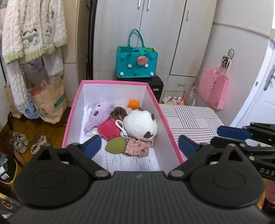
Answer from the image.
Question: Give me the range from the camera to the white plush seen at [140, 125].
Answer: 11.4 inches

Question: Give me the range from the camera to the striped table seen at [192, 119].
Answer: 18.7 inches

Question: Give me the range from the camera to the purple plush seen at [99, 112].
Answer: 12.3 inches

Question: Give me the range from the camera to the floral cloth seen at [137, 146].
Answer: 11.3 inches

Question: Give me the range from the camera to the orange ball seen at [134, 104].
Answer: 15.9 inches

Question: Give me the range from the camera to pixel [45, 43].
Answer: 24.4 inches

